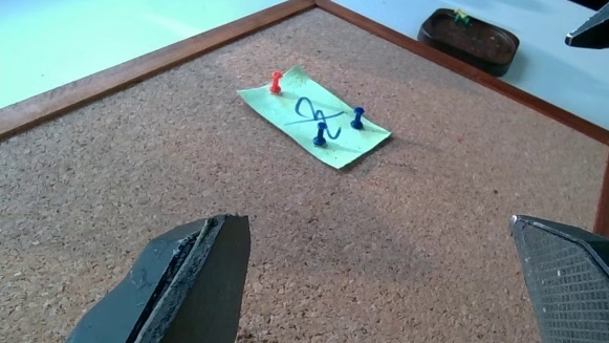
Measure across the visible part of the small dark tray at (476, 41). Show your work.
True size ≈ 8.8 cm
Opposite edges: (426, 18), (513, 59)
Apparent size = √((513 - 426)² + (59 - 18)²) = 96 px
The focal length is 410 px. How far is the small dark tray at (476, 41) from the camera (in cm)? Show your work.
Depth = focal length · true size / apparent size = 410 · 8.8 / 96 = 37.6 cm
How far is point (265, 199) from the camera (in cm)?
20.0
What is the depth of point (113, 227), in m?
0.172
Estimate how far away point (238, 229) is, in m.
0.099
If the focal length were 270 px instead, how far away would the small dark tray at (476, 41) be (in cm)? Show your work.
Depth = focal length · true size / apparent size = 270 · 8.8 / 96 = 24.8 cm
